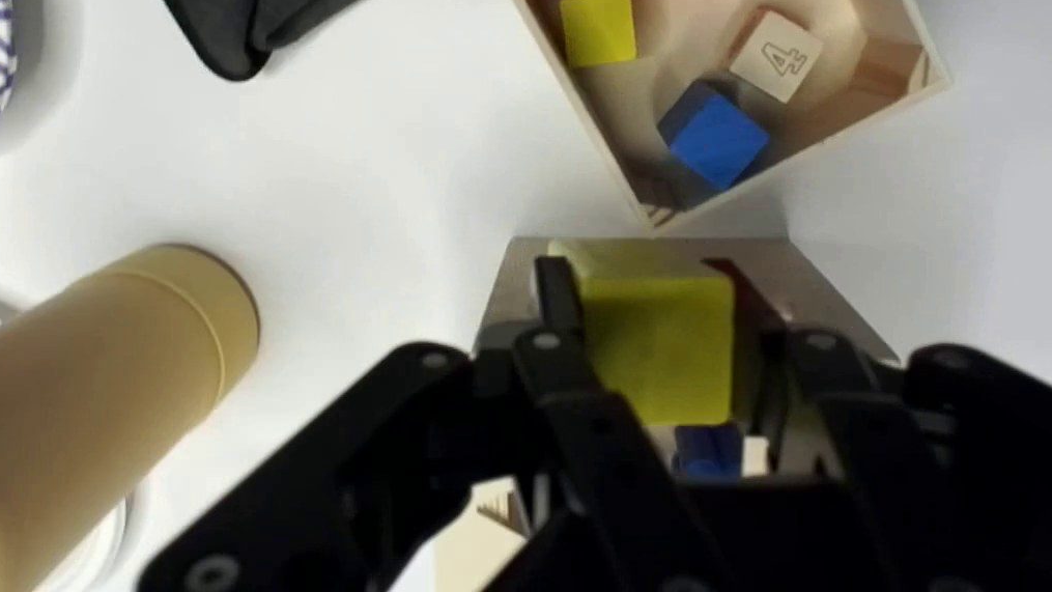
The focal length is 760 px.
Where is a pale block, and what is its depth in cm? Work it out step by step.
Pixel: (775, 51)
Edge pixels: (742, 35), (808, 74)
Apparent size = sqrt((808 - 742)^2 + (74 - 35)^2) = 77 px
Actual size: about 3.3 cm
Distance from the camera = focal length * actual size / apparent size = 760 * 3.3 / 77 = 32.6 cm
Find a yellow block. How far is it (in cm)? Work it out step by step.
Pixel: (596, 15)
Edge pixels: (563, 33), (633, 24)
Apparent size = sqrt((633 - 563)^2 + (33 - 24)^2) = 71 px
Actual size: about 3.0 cm
Distance from the camera = focal length * actual size / apparent size = 760 * 3.0 / 71 = 32.1 cm
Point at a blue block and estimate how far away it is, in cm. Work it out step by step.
Pixel: (716, 139)
Edge pixels: (686, 165), (736, 106)
Apparent size = sqrt((736 - 686)^2 + (165 - 106)^2) = 77 px
Actual size: about 3.0 cm
Distance from the camera = focal length * actual size / apparent size = 760 * 3.0 / 77 = 29.6 cm
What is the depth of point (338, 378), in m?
0.43
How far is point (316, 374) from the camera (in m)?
0.43
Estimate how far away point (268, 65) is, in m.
0.38
